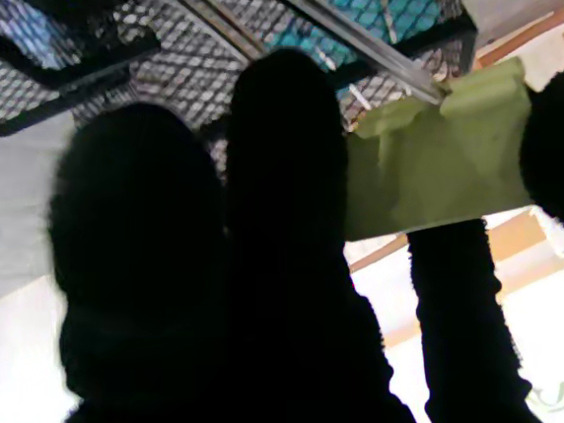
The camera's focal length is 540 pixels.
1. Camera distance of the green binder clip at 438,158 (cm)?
10.5
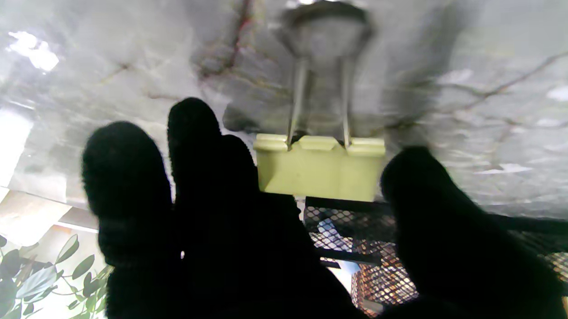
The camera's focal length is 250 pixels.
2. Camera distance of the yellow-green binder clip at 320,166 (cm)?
10.9
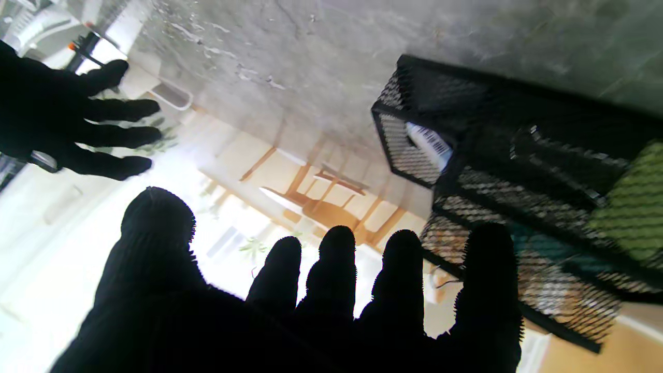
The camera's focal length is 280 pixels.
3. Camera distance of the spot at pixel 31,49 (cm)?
105.7
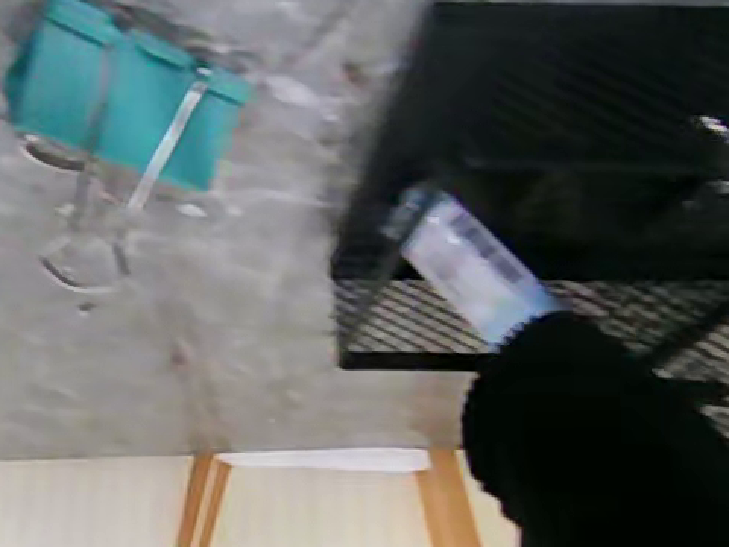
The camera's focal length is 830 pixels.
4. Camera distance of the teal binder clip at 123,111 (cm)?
17.9
